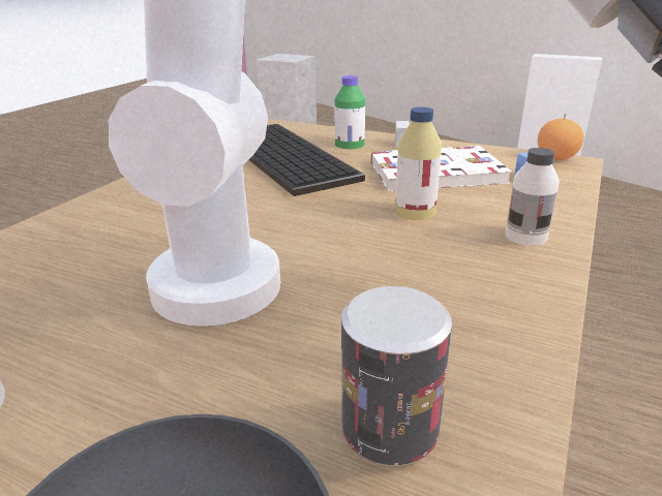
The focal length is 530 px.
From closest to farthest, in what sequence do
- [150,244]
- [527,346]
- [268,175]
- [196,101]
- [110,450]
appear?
[110,450]
[196,101]
[527,346]
[150,244]
[268,175]

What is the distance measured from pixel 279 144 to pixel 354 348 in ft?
2.355

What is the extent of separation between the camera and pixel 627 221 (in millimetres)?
2597

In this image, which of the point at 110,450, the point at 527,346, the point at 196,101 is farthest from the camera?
the point at 527,346

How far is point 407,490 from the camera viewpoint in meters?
0.359

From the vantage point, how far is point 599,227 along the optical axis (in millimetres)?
2542

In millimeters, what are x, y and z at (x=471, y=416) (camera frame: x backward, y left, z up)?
(-416, -111, -134)

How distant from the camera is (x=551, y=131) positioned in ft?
2.992

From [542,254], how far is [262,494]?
456 millimetres

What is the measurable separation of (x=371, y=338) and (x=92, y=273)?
423 millimetres

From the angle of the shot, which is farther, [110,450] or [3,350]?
[3,350]

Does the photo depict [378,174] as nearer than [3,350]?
No

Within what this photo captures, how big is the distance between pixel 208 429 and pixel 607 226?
262.6 cm

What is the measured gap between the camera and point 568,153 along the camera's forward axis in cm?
91.5

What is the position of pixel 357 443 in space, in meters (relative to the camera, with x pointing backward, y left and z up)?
(-0.376, -0.019, -0.141)

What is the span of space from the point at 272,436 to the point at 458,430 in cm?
15.1

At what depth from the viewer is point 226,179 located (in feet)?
1.583

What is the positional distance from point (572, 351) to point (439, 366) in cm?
20.8

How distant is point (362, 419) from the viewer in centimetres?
36.1

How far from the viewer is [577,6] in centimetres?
43.6

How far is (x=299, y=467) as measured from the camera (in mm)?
326

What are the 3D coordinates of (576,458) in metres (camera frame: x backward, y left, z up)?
(-1.370, -0.641, -0.549)
